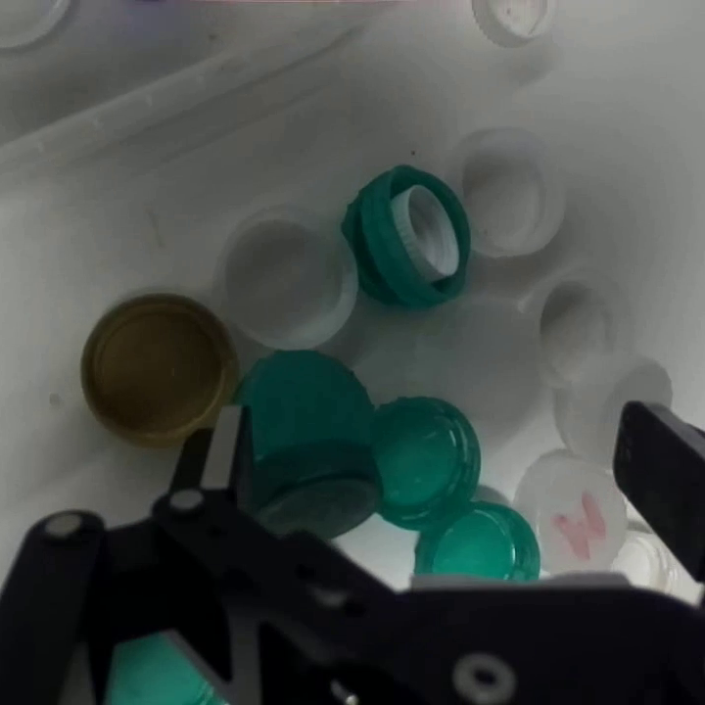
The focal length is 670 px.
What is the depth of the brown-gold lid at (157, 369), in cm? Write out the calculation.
Physical size ≈ 4.1 cm
Endpoints: (114, 433), (201, 305)
Size in the image = √((201 − 114)² + (433 − 305)²) = 155 px
Depth = focal length × physical size / size in the image = 670 × 4.1 / 155 = 17.7 cm
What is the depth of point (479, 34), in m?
0.220
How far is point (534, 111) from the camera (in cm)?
22.8
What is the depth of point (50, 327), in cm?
17.5
